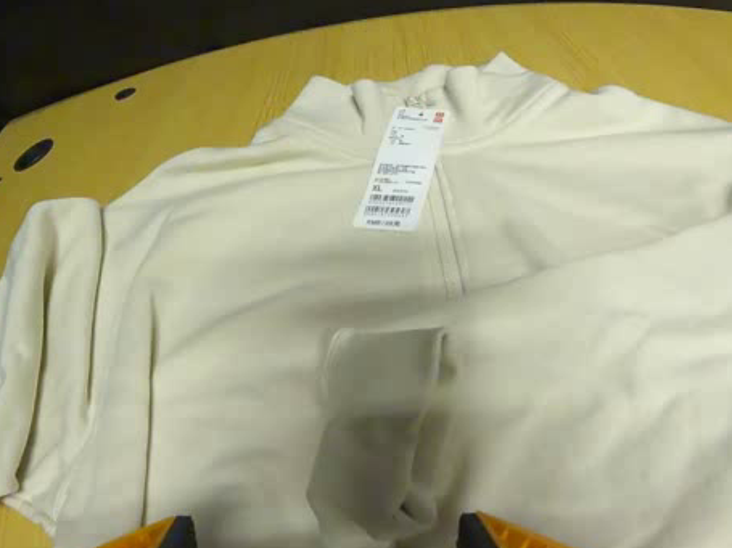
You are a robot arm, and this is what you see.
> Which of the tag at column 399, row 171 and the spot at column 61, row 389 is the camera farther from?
tag at column 399, row 171
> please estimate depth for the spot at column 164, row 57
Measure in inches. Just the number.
20.4
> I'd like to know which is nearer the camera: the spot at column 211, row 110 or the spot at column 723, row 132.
spot at column 723, row 132
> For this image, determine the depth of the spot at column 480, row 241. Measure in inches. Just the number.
10.3
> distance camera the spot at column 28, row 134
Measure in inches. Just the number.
20.3
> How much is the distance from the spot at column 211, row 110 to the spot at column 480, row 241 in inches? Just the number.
11.7
